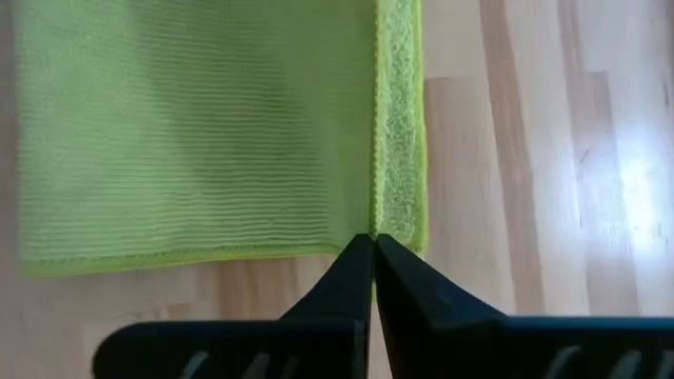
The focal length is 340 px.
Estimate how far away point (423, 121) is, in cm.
14.3
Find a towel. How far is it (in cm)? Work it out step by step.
Pixel: (201, 138)
Opposite edges: (21, 137), (425, 129)
Size in the image = sqrt((425 - 21)^2 + (137 - 129)^2) = 404 px
Actual size: about 14.2 cm
Distance = focal length * actual size / size in the image = 340 * 14.2 / 404 = 12.0 cm
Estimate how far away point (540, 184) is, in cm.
16.8
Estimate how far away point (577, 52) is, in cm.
17.3
